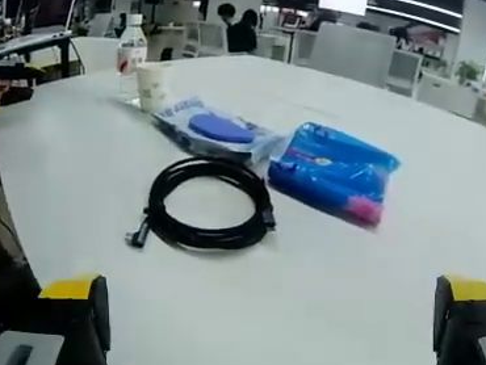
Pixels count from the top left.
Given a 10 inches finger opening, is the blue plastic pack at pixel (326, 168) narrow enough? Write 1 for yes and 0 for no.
1
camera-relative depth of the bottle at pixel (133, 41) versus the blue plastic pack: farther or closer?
farther
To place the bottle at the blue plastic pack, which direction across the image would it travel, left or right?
right
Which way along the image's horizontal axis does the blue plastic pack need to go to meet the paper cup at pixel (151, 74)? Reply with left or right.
left
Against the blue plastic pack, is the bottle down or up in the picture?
up
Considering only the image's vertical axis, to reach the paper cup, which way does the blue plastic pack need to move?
up
